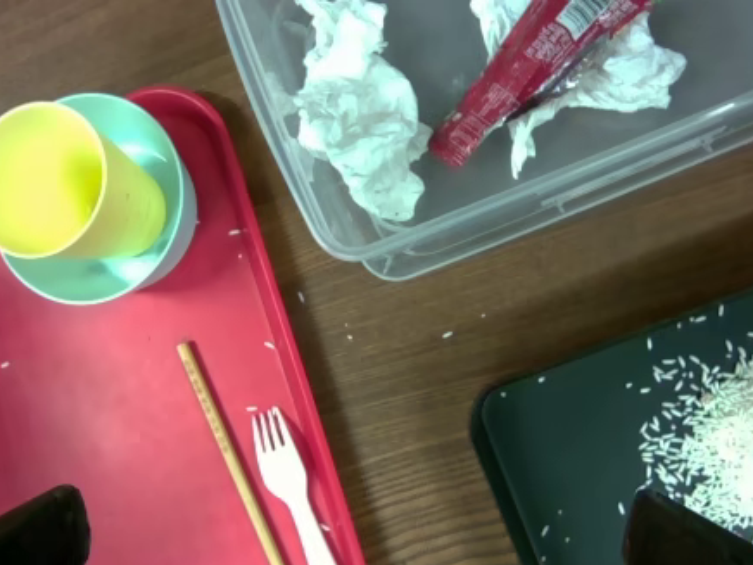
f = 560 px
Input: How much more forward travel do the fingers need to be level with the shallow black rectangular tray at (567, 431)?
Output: Looking down the gripper's axis, the fingertips are behind the shallow black rectangular tray at (567, 431) by 184 mm.
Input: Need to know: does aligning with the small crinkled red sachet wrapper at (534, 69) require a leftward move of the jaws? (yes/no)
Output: no
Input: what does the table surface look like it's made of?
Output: dark brown wood
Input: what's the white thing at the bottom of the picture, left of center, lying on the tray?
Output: a plastic fork
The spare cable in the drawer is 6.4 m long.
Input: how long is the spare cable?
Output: 6.4 m
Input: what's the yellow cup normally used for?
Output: It's used for holding drinks.
